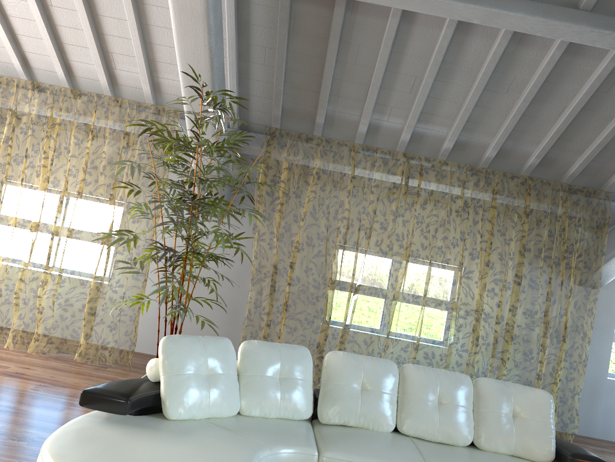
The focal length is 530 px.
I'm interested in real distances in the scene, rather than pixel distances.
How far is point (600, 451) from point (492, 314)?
4.99 m

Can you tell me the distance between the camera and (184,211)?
6.05 metres

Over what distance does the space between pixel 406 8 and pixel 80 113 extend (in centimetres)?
1074

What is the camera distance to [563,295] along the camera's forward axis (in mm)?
10069

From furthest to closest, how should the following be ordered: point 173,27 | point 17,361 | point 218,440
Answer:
point 17,361 > point 173,27 > point 218,440

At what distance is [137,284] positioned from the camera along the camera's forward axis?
40.1 feet

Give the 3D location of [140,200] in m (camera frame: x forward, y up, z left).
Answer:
(12.50, 0.73, 3.91)

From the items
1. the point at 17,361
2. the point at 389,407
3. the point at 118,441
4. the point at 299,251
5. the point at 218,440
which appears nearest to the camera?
the point at 118,441

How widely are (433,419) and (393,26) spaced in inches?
113

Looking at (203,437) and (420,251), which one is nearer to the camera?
(203,437)

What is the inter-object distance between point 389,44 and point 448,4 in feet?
2.25

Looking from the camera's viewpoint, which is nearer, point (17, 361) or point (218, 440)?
point (218, 440)

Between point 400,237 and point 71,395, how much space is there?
7.86 m

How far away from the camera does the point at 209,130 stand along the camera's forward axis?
4.76 m

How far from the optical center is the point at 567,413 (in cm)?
998

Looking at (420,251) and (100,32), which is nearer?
(100,32)

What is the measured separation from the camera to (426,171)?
35.2 feet

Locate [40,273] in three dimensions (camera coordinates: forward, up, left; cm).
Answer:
(1248, -99, 626)

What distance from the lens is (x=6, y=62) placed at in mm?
5268

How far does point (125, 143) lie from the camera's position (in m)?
12.3

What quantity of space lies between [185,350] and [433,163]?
354 inches

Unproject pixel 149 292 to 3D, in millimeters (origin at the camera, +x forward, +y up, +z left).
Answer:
(5987, -685, 1772)

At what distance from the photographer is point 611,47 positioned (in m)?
3.76
